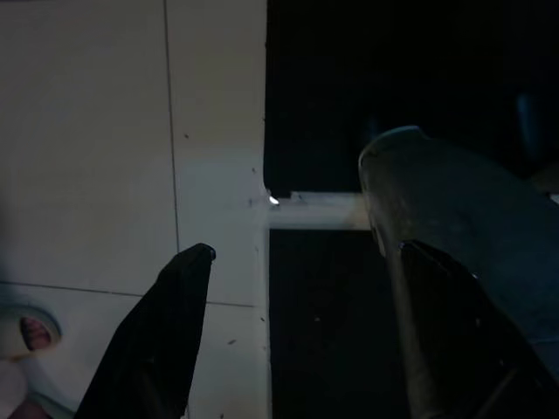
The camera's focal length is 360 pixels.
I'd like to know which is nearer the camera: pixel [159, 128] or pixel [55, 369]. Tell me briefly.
Pixel [159, 128] is nearer.
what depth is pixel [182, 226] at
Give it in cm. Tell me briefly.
The camera is 67.3cm from pixel [182, 226].
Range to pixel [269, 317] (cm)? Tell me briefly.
That's 69.6cm.
